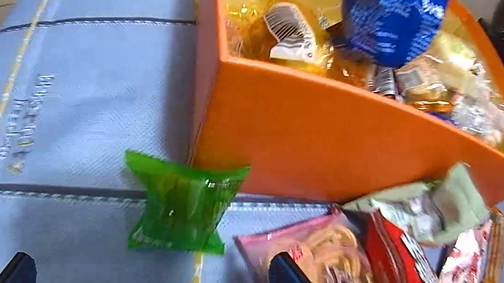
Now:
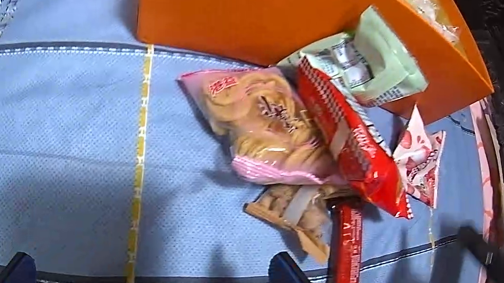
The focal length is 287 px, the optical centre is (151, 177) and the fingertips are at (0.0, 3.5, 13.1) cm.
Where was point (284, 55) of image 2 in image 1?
[352, 198]
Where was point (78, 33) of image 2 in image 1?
[116, 171]
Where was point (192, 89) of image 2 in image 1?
[252, 256]
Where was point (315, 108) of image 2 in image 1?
[382, 276]
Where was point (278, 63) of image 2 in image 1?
[344, 205]
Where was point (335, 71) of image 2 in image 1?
[405, 220]
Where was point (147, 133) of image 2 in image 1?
out of view
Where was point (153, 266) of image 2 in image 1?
out of view
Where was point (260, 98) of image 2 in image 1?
[328, 269]
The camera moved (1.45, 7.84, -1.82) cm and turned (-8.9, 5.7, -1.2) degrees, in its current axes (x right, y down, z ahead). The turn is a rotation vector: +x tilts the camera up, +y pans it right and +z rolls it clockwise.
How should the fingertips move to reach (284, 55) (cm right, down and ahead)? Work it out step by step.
In image 1: (352, 198)
Lens distortion: too large to triangulate
Depth ≈ 17.8 cm
Right of the camera ≈ 9.5 cm
Down from the camera ≈ -8.8 cm
Offset = (right, down, depth) − fingertips = (9.5, -8.8, 17.8) − (0.0, 3.5, 13.1) = (9.5, -12.3, 4.7) cm
Is that point where the fingertips would close? no
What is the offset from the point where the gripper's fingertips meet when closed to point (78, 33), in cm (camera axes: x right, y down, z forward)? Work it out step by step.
In image 1: (116, 171)
Lens distortion: too large to triangulate
Depth ≈ 19.3 cm
Right of the camera ≈ -5.6 cm
Down from the camera ≈ -10.9 cm
Offset = (right, down, depth) − fingertips = (-5.6, -10.9, 19.3) − (0.0, 3.5, 13.1) = (-5.6, -14.4, 6.2) cm
Is that point where the fingertips would close? no
